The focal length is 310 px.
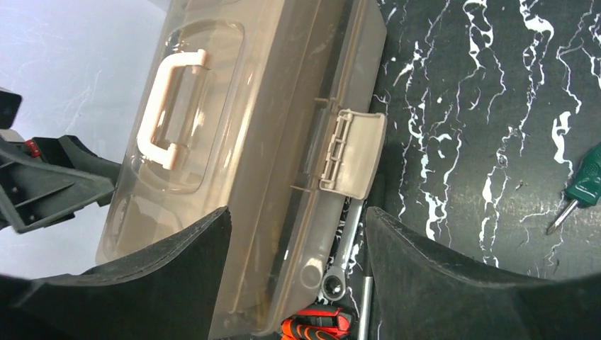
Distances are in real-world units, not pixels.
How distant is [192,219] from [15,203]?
6.80 inches

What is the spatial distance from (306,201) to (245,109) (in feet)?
0.363

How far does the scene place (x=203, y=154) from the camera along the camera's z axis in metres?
0.264

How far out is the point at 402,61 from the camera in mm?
412

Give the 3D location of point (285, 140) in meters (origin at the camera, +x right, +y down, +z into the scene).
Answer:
(-0.013, -0.029, 0.276)

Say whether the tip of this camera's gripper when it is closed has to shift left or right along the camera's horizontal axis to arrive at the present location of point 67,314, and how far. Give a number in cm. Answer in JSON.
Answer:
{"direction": "left", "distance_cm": 3.6}

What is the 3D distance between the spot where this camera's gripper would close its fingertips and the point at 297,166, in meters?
0.144

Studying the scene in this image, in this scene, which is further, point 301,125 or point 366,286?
point 366,286

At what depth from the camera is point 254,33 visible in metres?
0.260

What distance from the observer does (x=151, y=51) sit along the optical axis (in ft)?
2.601

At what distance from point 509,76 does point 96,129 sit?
31.78 inches

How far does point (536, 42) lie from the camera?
1.078 feet

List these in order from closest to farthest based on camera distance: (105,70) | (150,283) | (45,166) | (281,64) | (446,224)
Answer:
1. (150,283)
2. (281,64)
3. (45,166)
4. (446,224)
5. (105,70)

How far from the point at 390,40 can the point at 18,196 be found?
0.463 metres

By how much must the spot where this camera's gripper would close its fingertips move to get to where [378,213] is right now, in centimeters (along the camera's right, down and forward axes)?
(3.5, -0.2, -1.8)

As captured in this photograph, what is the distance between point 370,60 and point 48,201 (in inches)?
14.76

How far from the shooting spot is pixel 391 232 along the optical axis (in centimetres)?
10.7

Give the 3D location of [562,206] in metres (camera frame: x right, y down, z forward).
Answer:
(0.252, 0.032, 0.292)

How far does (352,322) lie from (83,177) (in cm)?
34.0

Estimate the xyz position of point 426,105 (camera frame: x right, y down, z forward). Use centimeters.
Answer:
(15.7, -8.5, 38.3)

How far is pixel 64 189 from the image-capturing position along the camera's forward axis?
29.0cm

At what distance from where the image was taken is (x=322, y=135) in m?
0.302

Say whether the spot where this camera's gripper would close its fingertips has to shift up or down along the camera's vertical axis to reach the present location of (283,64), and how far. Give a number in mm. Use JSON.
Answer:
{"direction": "up", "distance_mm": 111}

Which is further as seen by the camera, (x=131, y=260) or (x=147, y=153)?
(x=147, y=153)

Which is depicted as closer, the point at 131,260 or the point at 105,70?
the point at 131,260

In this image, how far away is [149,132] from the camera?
0.959 feet

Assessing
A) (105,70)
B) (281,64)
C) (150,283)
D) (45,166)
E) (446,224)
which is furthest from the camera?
(105,70)
